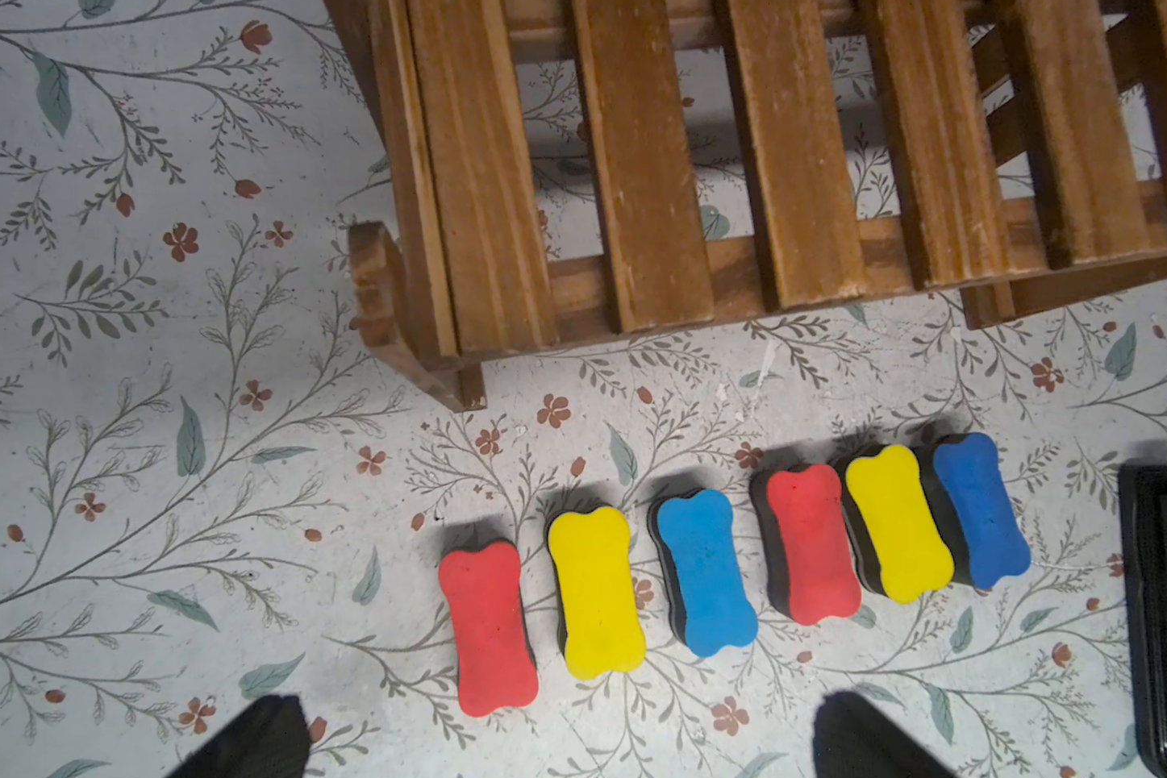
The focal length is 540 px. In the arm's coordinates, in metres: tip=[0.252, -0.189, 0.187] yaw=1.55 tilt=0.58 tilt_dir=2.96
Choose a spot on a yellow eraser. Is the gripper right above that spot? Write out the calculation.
Yellow eraser: at (602, 641)
Where the gripper would land: (516, 571)
Error right in the image ≈ 0.040 m
Error up in the image ≈ -0.030 m
Image right, in the arm's axes = (cos(yaw), sin(yaw)) = (cos(1.55), sin(1.55)) = (0.021, 1.000)
Image up, in the arm's axes = (-sin(yaw), cos(yaw)) = (-1.000, 0.021)
Move = error right × image right + error up × image up = 0.040 × (0.021, 1.000) + (-0.030) × (-1.000, 0.021) = (0.031, 0.039) m
Goal = tip + move = (0.252, -0.189) + (0.031, 0.039) = (0.283, -0.150) m
Length of the move = √(0.031² + 0.039²) = 0.050 m
Lined up (within 0.02 m)? 0.050 ≥ 0.02, so no
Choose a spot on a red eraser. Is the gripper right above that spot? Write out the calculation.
Red eraser: at (479, 577)
Where the gripper would land: (516, 571)
Error right in the image ≈ -0.017 m
Error up in the image ≈ -0.002 m
Image right, in the arm's axes = (cos(yaw), sin(yaw)) = (cos(1.55), sin(1.55)) = (0.021, 1.000)
Image up, in the arm's axes = (-sin(yaw), cos(yaw)) = (-1.000, 0.021)
Move = error right × image right + error up × image up = -0.017 × (0.021, 1.000) + (-0.002) × (-1.000, 0.021) = (0.002, -0.017) m
Goal = tip + move = (0.252, -0.189) + (0.002, -0.017) = (0.254, -0.206) m
Length of the move = √(0.002² + (-0.017)²) = 0.017 m
Lined up (within 0.02 m)? 0.017 < 0.02, so yes
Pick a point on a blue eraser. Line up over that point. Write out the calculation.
Blue eraser: at (710, 607)
Where the gripper would land: (516, 571)
Error right in the image ≈ 0.090 m
Error up in the image ≈ -0.018 m
Image right, in the arm's axes = (cos(yaw), sin(yaw)) = (cos(1.55), sin(1.55)) = (0.021, 1.000)
Image up, in the arm's axes = (-sin(yaw), cos(yaw)) = (-1.000, 0.021)
Move = error right × image right + error up × image up = 0.090 × (0.021, 1.000) + (-0.018) × (-1.000, 0.021) = (0.020, 0.090) m
Goal = tip + move = (0.252, -0.189) + (0.020, 0.090) = (0.272, -0.099) m
Length of the move = √(0.020² + 0.090²) = 0.092 m
Lined up to begin with (within 0.02 m)? 0.092 ≥ 0.02, so no
